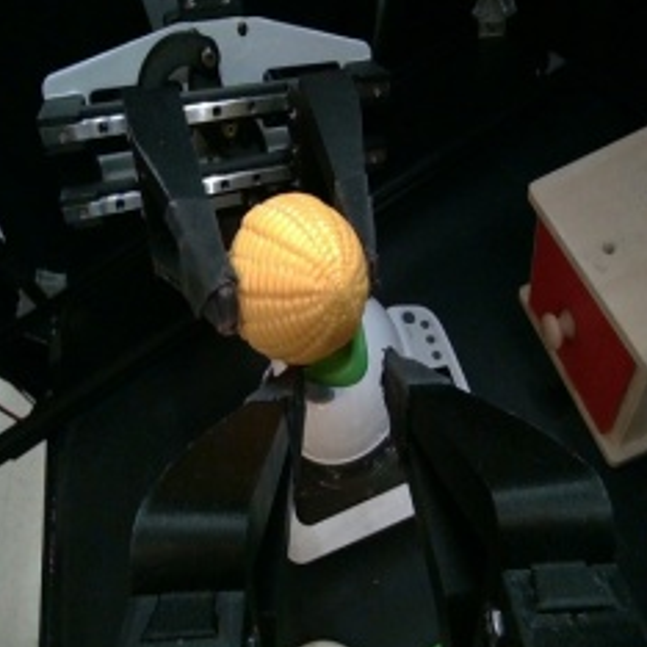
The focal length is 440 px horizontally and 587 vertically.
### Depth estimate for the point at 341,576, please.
Somewhere near 35.3 cm.

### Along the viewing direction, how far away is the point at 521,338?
That's 40.7 cm.

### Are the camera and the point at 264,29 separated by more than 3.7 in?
yes

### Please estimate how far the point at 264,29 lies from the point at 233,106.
~3.1 cm

